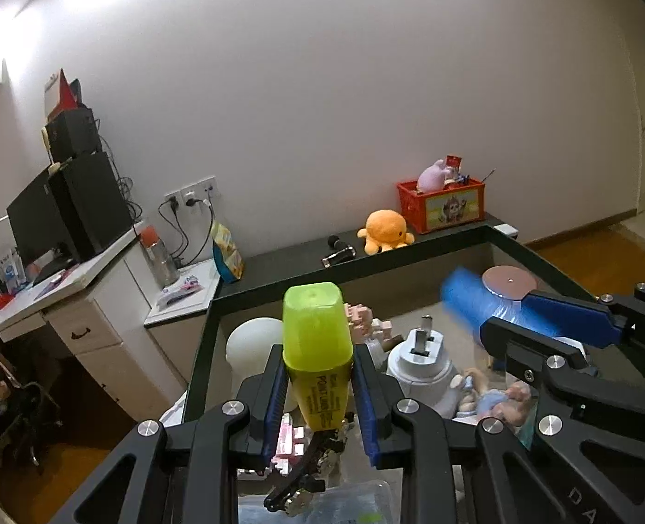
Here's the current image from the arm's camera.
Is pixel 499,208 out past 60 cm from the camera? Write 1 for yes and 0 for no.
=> 1
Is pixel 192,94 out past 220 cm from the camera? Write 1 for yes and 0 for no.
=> 0
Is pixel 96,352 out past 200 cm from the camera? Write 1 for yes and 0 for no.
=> 0
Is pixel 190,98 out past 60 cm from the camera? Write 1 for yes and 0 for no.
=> 1
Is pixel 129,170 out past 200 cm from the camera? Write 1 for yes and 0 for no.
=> 0
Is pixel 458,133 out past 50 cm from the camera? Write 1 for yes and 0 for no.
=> 1
